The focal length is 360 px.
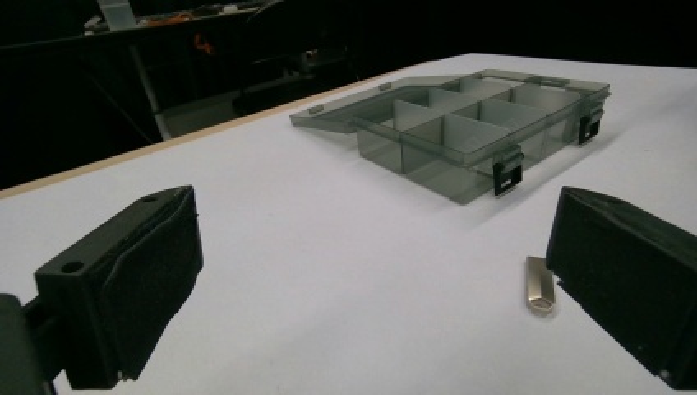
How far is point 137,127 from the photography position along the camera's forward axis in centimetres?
151.5

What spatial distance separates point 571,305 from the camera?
0.170 metres

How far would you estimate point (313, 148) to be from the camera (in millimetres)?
372

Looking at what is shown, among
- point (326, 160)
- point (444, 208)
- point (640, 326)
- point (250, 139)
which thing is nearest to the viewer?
point (640, 326)

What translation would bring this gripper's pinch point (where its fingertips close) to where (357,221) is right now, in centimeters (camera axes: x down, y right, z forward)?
(1.1, -0.3, 13.8)

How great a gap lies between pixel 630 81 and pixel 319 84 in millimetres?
1134

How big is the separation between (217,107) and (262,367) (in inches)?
55.63

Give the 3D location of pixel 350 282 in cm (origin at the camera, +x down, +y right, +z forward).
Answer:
(4.8, 0.2, 20.0)

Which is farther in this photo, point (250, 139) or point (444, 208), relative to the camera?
point (250, 139)

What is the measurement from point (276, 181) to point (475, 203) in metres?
0.167

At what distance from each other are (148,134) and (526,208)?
5.417 ft

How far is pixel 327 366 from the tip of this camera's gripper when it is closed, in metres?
0.082

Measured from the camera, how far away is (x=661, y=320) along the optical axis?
0.061 m

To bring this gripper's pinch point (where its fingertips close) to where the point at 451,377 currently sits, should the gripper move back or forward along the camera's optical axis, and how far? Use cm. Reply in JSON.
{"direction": "forward", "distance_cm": 3.3}

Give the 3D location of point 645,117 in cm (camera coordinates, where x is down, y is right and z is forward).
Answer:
(-7.8, 29.6, 35.0)

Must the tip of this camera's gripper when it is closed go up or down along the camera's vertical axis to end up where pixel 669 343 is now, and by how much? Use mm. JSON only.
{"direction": "down", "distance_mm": 18}

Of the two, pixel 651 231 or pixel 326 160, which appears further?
pixel 326 160

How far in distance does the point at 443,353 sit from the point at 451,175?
0.131 m

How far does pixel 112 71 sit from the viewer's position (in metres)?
1.426

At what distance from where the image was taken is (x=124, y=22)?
1066 mm

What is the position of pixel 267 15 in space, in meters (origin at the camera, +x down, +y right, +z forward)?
(-0.564, -0.248, 1.103)

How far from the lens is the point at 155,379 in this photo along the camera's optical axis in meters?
0.158

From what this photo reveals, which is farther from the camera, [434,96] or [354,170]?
[434,96]

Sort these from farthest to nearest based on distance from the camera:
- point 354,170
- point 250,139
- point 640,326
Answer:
point 250,139, point 354,170, point 640,326

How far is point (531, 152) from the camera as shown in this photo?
0.917 feet

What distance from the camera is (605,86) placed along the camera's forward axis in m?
0.310

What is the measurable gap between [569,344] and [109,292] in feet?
0.565
